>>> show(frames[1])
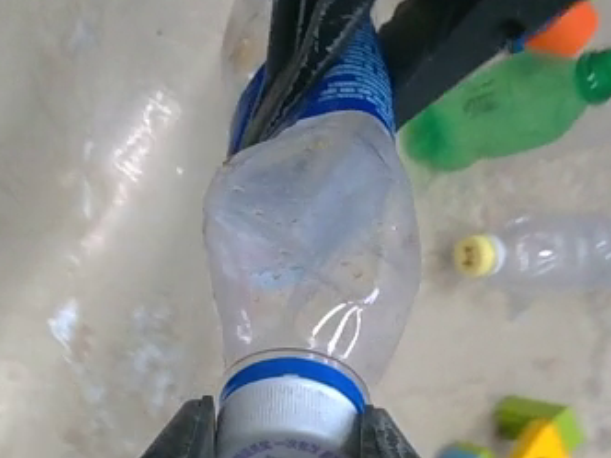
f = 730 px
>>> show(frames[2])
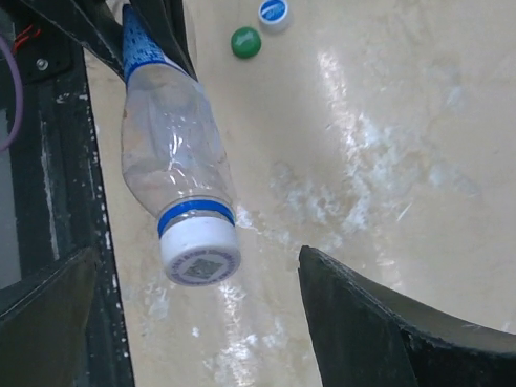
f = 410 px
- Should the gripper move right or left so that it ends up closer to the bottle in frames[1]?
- right
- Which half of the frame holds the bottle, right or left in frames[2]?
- left
